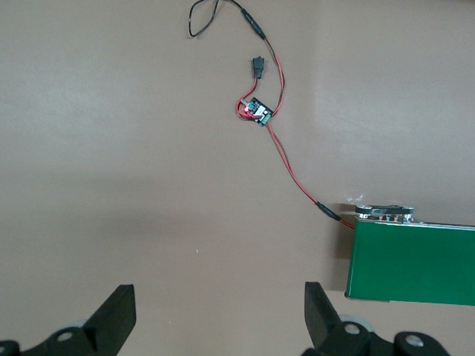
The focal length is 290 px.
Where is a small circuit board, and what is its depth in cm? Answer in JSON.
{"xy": [261, 113], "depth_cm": 55.1}
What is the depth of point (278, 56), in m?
0.548
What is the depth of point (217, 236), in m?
0.594
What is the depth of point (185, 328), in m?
0.619
